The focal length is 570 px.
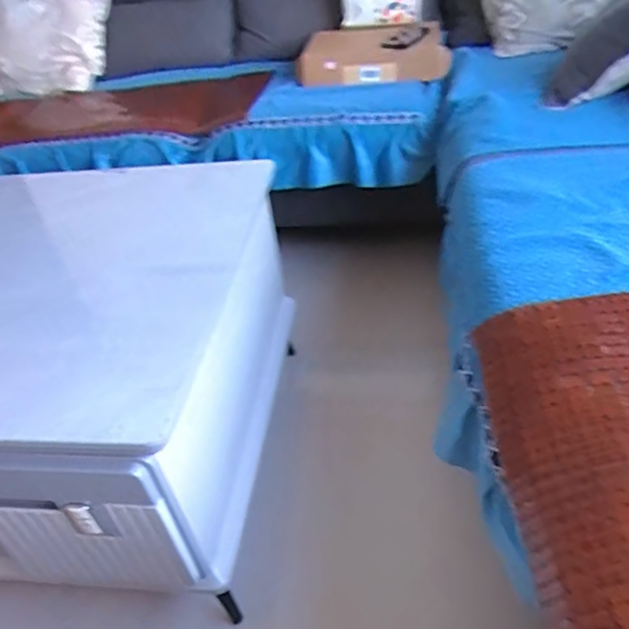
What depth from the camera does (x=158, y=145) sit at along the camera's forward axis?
1.50 m

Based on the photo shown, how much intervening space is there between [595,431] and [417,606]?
1.00 m

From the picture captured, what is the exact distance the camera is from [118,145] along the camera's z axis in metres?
1.54

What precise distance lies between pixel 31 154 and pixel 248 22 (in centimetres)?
78.0

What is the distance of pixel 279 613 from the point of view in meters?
1.31

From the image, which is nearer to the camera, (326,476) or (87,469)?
(87,469)

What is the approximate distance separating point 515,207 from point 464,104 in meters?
0.52

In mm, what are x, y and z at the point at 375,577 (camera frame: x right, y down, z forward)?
(156, 672, 1412)

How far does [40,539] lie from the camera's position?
0.74m

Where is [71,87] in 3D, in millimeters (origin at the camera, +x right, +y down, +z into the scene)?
(-881, -821, 2097)

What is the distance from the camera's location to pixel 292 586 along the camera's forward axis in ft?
4.41

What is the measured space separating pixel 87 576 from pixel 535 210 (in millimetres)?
892

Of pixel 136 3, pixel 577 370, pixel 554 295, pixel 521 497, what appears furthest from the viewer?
pixel 136 3

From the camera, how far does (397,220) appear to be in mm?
1739

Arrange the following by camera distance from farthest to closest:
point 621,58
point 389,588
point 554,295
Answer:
point 389,588 > point 621,58 > point 554,295

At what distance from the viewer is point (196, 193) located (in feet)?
3.42

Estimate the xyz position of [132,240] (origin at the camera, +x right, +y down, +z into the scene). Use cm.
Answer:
(-29.9, -12.1, 94.0)

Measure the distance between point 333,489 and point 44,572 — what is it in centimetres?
79.8

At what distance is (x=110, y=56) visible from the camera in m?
2.07

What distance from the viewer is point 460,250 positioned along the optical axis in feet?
3.26

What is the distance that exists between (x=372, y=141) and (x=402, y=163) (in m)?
0.10

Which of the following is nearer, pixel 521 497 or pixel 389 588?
pixel 521 497
